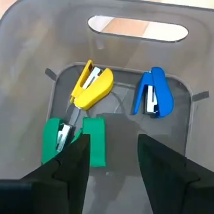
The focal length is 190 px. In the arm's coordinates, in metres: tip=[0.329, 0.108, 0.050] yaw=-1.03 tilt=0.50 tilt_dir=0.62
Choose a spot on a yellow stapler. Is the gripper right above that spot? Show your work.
Yellow stapler: at (93, 84)
Spot straight below the gripper: (110, 141)
Error right in the picture ≈ -0.013 m
Error up in the picture ≈ 0.045 m
Picture right, in the arm's axes = (cos(yaw), sin(yaw)) = (cos(-1.03), sin(-1.03)) = (0.515, -0.857)
Picture up, in the arm's axes = (-sin(yaw), cos(yaw)) = (0.857, 0.515)
Move = error right × picture right + error up × picture up = -0.013 × (0.515, -0.857) + 0.045 × (0.857, 0.515) = (0.032, 0.034) m
Goal = tip + move = (0.329, 0.108) + (0.032, 0.034) = (0.361, 0.142) m
Distance to move = √(0.032² + 0.034²) = 0.047 m
Lined up (within 0.02 m)? 0.047 ≥ 0.02, so no
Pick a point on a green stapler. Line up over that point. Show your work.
Green stapler: at (52, 140)
Spot straight below the gripper: (110, 141)
Error right in the picture ≈ -0.046 m
Error up in the picture ≈ 0.001 m
Picture right, in the arm's axes = (cos(yaw), sin(yaw)) = (cos(-1.03), sin(-1.03)) = (0.515, -0.857)
Picture up, in the arm's axes = (-sin(yaw), cos(yaw)) = (0.857, 0.515)
Move = error right × picture right + error up × picture up = -0.046 × (0.515, -0.857) + 0.001 × (0.857, 0.515) = (-0.023, 0.040) m
Goal = tip + move = (0.329, 0.108) + (-0.023, 0.040) = (0.306, 0.148) m
Distance to move = √((-0.023)² + 0.040²) = 0.046 m
Lined up to begin with (within 0.02 m)? 0.046 ≥ 0.02, so no
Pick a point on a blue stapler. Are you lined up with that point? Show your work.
Blue stapler: at (154, 92)
Spot straight below the gripper: (110, 141)
Error right in the picture ≈ 0.035 m
Error up in the picture ≈ 0.039 m
Picture right, in the arm's axes = (cos(yaw), sin(yaw)) = (cos(-1.03), sin(-1.03)) = (0.515, -0.857)
Picture up, in the arm's axes = (-sin(yaw), cos(yaw)) = (0.857, 0.515)
Move = error right × picture right + error up × picture up = 0.035 × (0.515, -0.857) + 0.039 × (0.857, 0.515) = (0.051, -0.010) m
Goal = tip + move = (0.329, 0.108) + (0.051, -0.010) = (0.380, 0.098) m
Distance to move = √(0.051² + (-0.010)²) = 0.052 m
Lined up (within 0.02 m)? 0.052 ≥ 0.02, so no
